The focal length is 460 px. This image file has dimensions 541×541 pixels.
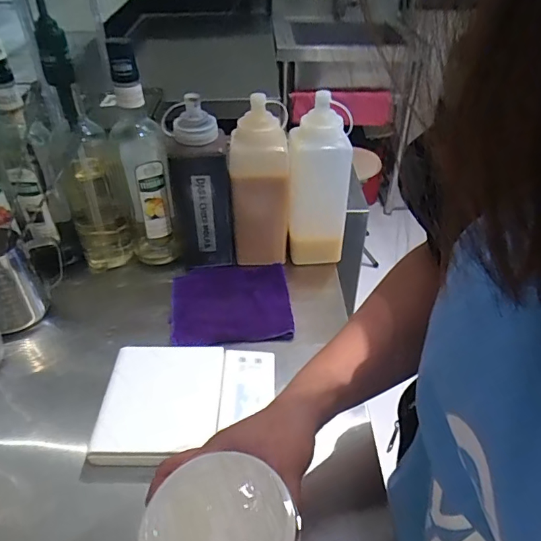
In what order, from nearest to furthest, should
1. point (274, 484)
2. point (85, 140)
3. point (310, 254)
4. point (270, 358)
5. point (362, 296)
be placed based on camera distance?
1. point (274, 484)
2. point (270, 358)
3. point (85, 140)
4. point (310, 254)
5. point (362, 296)

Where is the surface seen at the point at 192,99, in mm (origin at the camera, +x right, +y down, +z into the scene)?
(-97, -213, 568)

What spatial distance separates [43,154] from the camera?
631 mm

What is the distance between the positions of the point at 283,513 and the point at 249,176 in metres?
0.43

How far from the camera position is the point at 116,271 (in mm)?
708

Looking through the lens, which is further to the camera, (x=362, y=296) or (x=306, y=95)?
(x=306, y=95)

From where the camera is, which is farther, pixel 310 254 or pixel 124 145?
pixel 310 254

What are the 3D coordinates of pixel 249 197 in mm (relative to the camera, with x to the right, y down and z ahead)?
(-29, -98, 615)

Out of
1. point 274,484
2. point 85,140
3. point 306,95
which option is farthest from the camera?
point 306,95

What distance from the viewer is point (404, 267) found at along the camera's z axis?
0.41 m

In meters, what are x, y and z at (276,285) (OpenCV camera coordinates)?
(0.009, 0.022, 0.652)

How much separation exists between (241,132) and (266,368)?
296 mm

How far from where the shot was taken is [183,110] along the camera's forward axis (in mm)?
590

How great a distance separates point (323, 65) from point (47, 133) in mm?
1893

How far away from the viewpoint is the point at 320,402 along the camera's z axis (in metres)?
0.36

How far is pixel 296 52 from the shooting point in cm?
208.7

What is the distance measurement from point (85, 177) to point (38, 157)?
0.06 meters

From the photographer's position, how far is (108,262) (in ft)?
2.32

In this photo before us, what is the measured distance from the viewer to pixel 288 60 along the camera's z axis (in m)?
2.03

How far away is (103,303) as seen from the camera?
68.1 centimetres

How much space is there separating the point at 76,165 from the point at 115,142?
0.207 feet

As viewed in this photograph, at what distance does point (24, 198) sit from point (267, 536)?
548mm
